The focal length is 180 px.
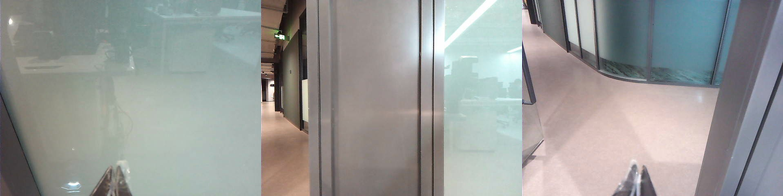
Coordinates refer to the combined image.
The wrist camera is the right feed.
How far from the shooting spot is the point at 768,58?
0.656 feet

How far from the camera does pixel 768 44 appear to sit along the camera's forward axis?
0.193 m

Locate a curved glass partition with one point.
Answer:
(656,41)

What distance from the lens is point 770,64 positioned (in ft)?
0.665

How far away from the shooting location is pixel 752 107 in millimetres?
226

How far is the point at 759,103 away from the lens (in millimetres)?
224

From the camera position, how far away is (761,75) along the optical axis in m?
0.208

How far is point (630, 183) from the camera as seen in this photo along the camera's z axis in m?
0.087

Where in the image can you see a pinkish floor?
[616, 123]

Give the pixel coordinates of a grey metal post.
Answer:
(738, 102)

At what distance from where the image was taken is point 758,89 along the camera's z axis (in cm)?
21.6
